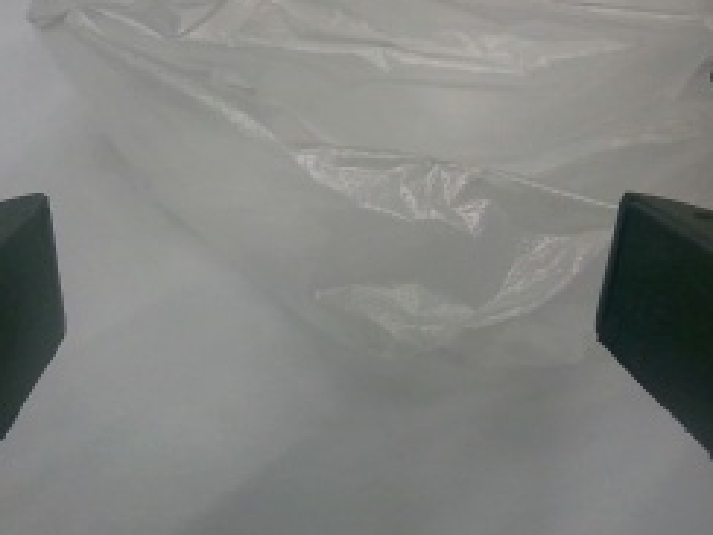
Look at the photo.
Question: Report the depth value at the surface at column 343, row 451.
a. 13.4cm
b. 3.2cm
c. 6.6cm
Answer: a

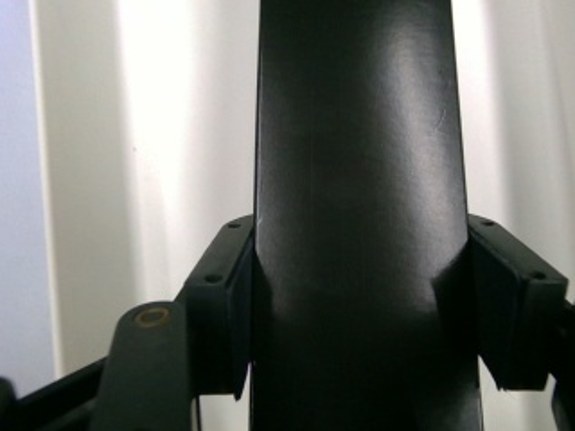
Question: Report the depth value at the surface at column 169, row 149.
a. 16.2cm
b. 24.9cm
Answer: a

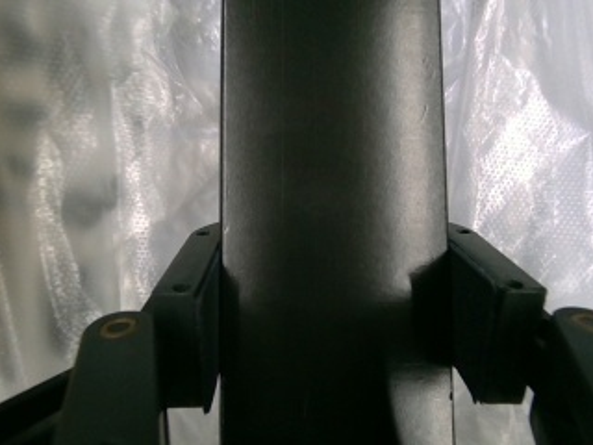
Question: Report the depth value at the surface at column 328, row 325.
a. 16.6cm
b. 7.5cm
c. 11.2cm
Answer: b

